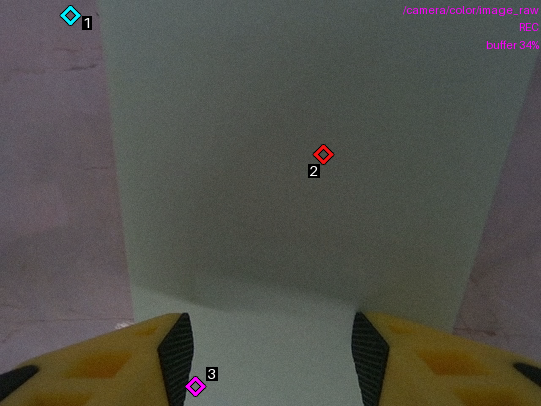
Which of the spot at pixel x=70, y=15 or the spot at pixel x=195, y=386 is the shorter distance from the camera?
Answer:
the spot at pixel x=70, y=15
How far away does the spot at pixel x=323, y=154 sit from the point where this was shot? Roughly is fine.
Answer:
8 cm
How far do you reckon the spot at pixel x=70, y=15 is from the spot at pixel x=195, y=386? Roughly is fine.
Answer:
12 cm
